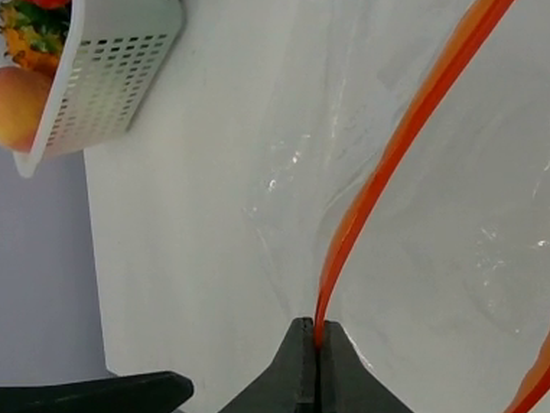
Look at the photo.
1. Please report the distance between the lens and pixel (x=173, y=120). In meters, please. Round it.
0.54 meters
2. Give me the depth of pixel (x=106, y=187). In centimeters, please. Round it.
70 centimeters
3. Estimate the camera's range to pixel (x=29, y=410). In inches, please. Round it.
6 inches
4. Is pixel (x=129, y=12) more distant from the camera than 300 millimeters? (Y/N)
Y
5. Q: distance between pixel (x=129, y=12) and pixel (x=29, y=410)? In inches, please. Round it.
14 inches
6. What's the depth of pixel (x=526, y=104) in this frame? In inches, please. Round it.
10 inches
